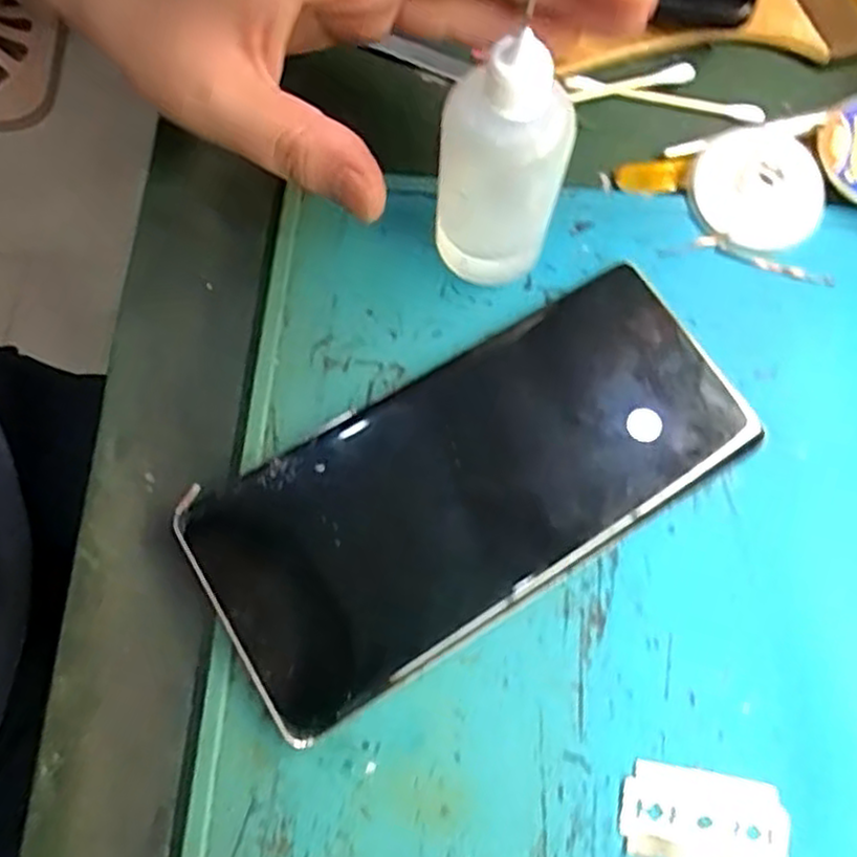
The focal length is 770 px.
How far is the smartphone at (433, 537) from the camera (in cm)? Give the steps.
Opposite edges: (228, 634), (682, 325)
Physical size parallel to the image plane ≈ 16.0 cm
Size in the image = √((682 − 228)² + (634 − 325)²) = 549 px
Distance = focal length × physical size / size in the image = 770 × 16.0 / 549 = 22.4 cm
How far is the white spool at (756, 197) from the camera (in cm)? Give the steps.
Opposite edges: (687, 190), (825, 190)
Physical size parallel to the image plane ≈ 4.6 cm
Size in the image = 825 − 687 = 138 px
Distance = focal length × physical size / size in the image = 770 × 4.6 / 138 = 25.7 cm
